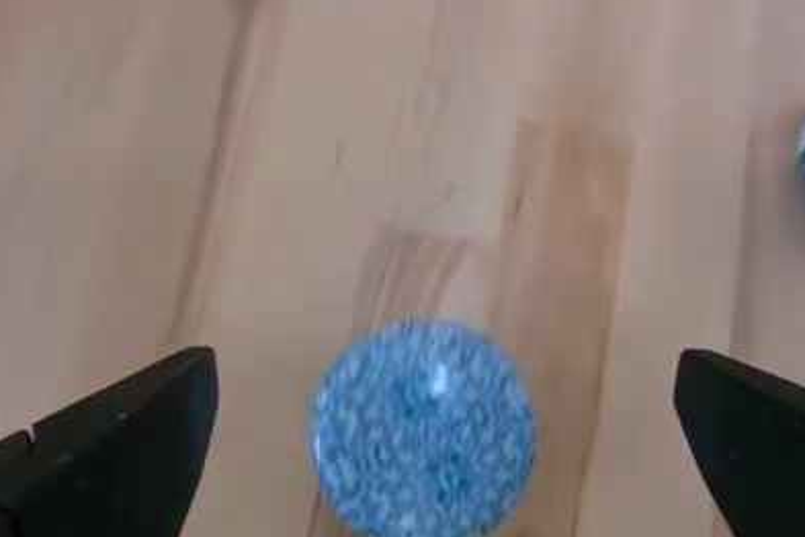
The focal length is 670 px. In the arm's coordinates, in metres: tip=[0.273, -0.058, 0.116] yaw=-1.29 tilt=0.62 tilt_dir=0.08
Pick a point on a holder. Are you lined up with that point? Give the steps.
Holder: at (425, 437)
Where the gripper would land if lowered vertically: (391, 400)
Offset right in the picture ≈ 0.010 m
Offset up in the picture ≈ -0.010 m
Picture right, in the arm's axes = (cos(yaw), sin(yaw)) = (cos(-1.29), sin(-1.29)) = (0.277, -0.961)
Picture up, in the arm's axes = (-sin(yaw), cos(yaw)) = (0.961, 0.277)
Move = offset right × picture right + offset up × picture up = 0.010 × (0.277, -0.961) + (-0.010) × (0.961, 0.277) = (-0.007, -0.012) m
New position = tip + move = (0.273, -0.058) + (-0.007, -0.012) = (0.266, -0.070) m
Distance to move = √((-0.007)² + (-0.012)²) = 0.014 m
Lined up (within 0.02 m)? 0.014 < 0.02, so yes
